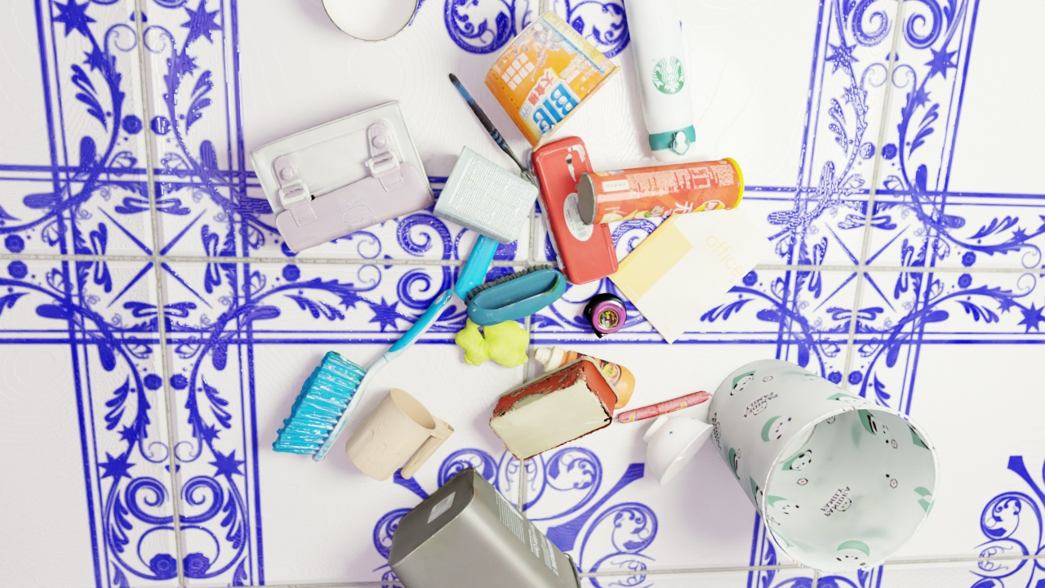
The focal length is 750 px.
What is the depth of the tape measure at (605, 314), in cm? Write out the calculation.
Edge pixels: (595, 295), (617, 331)
True size: about 6.0 cm
Apparent size = sqrt((617 - 595)^2 + (331 - 295)^2) = 42 px
Depth = focal length * true size / apparent size = 750 * 6.0 / 42 = 107.1 cm
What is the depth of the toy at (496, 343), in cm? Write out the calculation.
Edge pixels: (455, 340), (529, 343)
True size: about 10.5 cm
Apparent size = sqrt((529 - 455)^2 + (343 - 340)^2) = 74 px
Depth = focal length * true size / apparent size = 750 * 10.5 / 74 = 106.4 cm
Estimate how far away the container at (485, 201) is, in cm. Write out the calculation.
Edge pixels: (449, 174), (529, 214)
True size: about 11.5 cm
Apparent size = sqrt((529 - 449)^2 + (214 - 174)^2) = 89 px
Depth = focal length * true size / apparent size = 750 * 11.5 / 89 = 96.9 cm
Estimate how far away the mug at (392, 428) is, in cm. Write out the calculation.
Edge pixels: (424, 406), (365, 475)
True size: about 12.9 cm
Apparent size = sqrt((424 - 365)^2 + (475 - 406)^2) = 91 px
Depth = focal length * true size / apparent size = 750 * 12.9 / 91 = 106.3 cm
